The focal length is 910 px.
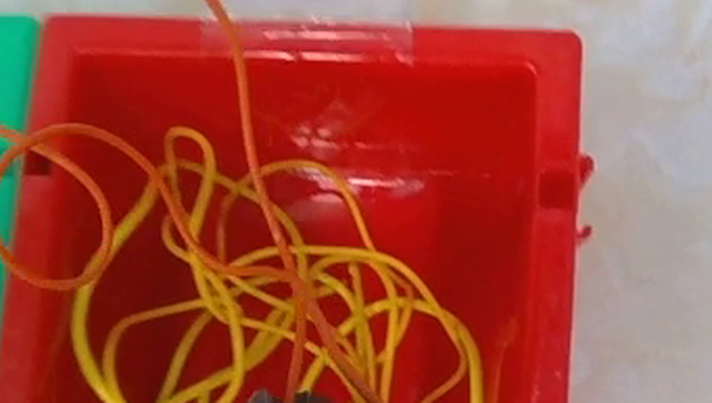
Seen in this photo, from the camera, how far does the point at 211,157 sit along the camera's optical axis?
0.739 feet

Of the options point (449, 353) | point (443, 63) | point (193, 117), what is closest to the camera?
point (443, 63)

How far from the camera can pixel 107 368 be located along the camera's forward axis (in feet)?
0.647

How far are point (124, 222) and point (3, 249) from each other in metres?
0.030

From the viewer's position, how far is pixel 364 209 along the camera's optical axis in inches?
10.32

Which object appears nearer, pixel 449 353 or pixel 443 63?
pixel 443 63

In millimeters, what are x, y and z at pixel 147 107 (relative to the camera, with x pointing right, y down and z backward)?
(-50, -22, -218)

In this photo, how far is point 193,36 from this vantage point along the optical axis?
0.655ft

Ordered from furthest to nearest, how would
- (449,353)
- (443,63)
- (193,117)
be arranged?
(449,353)
(193,117)
(443,63)

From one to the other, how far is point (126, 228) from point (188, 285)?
0.035 meters

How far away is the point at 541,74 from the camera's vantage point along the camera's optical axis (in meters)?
0.193

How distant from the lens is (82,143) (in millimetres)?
203

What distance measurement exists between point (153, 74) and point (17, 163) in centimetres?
3.6

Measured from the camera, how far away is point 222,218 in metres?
0.242

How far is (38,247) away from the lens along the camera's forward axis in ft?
0.636

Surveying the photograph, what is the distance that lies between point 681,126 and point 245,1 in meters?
0.136

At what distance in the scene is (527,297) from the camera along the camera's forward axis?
0.184 meters

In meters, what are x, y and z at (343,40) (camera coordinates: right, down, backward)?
(-0.003, -0.034, -0.197)

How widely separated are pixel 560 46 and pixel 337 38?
0.047 metres

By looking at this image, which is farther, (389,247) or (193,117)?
(389,247)

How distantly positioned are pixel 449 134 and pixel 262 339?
7.1 centimetres

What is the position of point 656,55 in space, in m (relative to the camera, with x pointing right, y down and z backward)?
(0.087, -0.042, -0.271)
